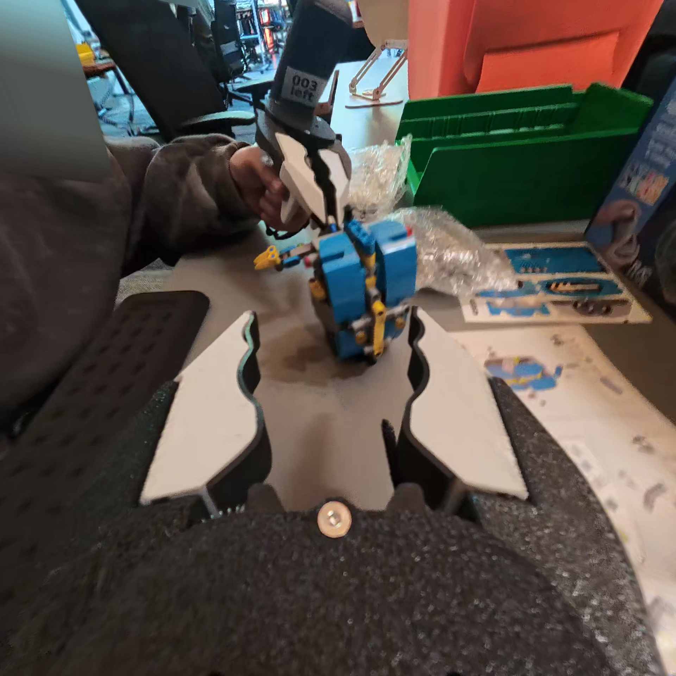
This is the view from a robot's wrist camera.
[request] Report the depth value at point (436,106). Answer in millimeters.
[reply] The camera is 442 millimeters from point (436,106).
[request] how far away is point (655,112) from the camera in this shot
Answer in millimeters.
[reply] It's about 258 millimeters away.
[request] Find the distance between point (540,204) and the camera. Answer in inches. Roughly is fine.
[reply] I'd estimate 14 inches.
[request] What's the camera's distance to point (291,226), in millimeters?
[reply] Roughly 332 millimeters.
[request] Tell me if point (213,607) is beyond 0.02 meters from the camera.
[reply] yes
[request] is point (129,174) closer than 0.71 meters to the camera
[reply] yes
